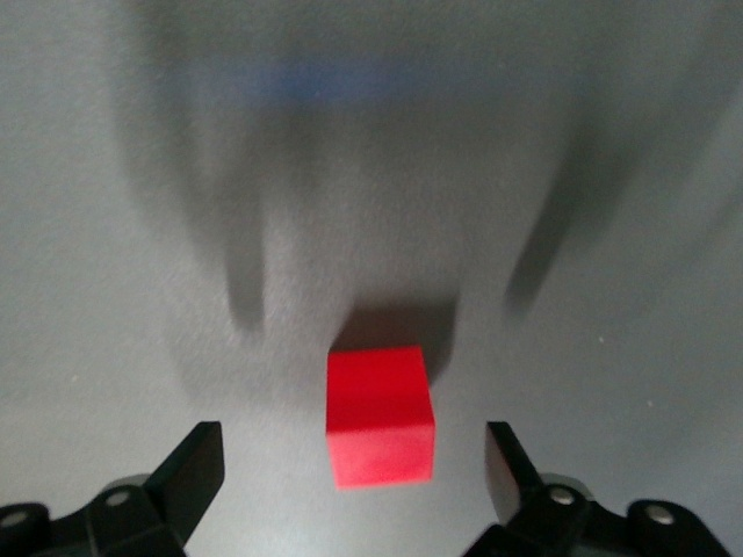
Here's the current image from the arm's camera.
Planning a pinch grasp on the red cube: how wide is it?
1.4 inches
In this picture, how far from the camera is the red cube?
5.8 inches
